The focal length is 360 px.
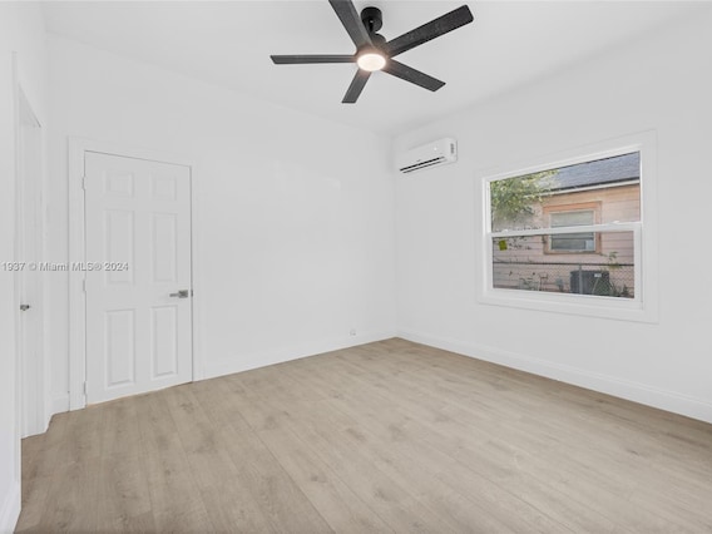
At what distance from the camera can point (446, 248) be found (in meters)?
4.43

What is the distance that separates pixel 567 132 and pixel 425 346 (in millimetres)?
2845

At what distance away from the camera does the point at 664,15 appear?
253cm

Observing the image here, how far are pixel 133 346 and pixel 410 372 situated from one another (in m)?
2.56

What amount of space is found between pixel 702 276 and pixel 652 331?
0.53 metres

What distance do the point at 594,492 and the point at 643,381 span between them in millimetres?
1467

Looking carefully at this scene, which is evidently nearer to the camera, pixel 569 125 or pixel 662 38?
pixel 662 38

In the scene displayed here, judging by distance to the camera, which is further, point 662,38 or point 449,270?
point 449,270

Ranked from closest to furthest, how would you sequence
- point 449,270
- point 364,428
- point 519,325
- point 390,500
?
1. point 390,500
2. point 364,428
3. point 519,325
4. point 449,270

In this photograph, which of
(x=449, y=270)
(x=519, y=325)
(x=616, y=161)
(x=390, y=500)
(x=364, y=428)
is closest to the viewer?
(x=390, y=500)

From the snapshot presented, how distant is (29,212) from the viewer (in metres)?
2.58

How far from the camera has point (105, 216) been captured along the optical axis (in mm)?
3118

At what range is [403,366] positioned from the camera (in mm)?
3877

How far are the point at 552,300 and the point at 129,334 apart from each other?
3917 millimetres

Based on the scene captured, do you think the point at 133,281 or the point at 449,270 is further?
the point at 449,270

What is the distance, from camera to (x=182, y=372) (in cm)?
348

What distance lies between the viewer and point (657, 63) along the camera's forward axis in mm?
2681

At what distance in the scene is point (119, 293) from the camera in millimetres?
3176

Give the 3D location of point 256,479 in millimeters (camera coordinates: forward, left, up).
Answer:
(2035, 548, -1176)

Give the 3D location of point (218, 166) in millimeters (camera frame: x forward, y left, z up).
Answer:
(3720, 1378, 1019)

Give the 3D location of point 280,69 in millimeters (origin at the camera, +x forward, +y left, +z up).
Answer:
(3353, 688, 1806)

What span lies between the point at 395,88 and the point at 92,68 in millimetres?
2642

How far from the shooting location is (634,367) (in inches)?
113
